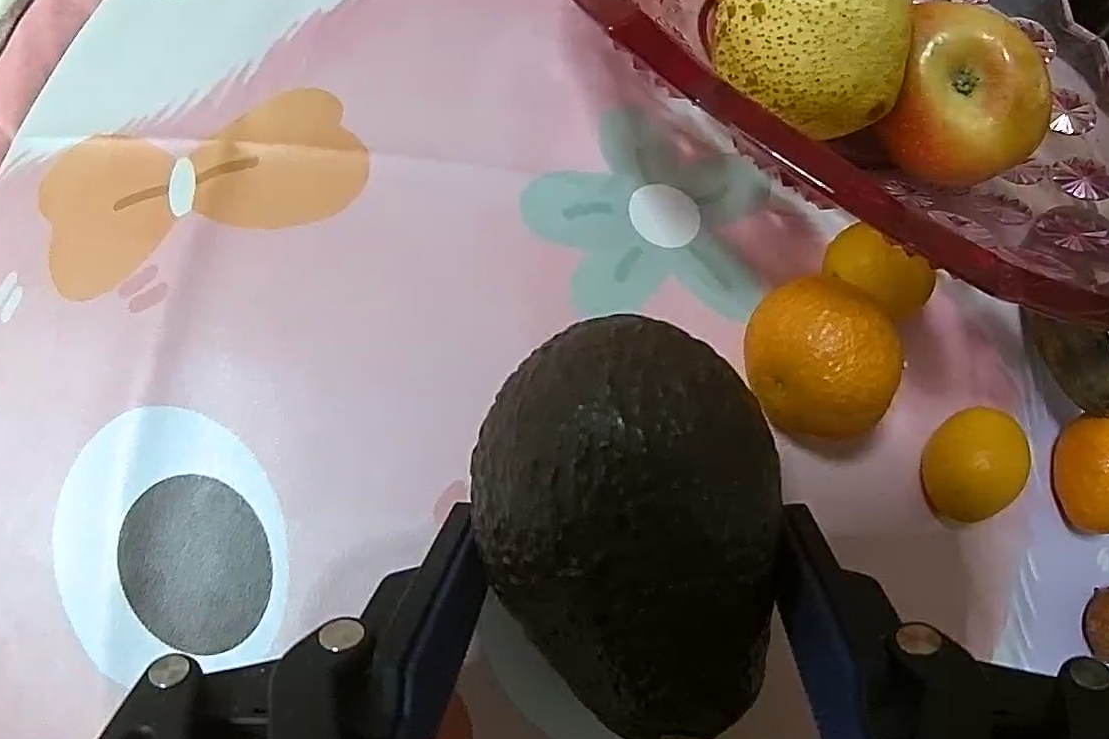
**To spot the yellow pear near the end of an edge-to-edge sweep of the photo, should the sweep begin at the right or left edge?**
Left.

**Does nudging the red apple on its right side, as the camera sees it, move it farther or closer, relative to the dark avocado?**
Closer.

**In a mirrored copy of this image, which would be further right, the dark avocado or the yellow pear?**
The dark avocado.

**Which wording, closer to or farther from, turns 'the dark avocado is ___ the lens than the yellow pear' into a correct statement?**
Closer to.

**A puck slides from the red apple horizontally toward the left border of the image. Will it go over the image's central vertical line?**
Yes.

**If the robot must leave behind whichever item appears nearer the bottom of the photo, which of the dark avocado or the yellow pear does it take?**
The yellow pear.

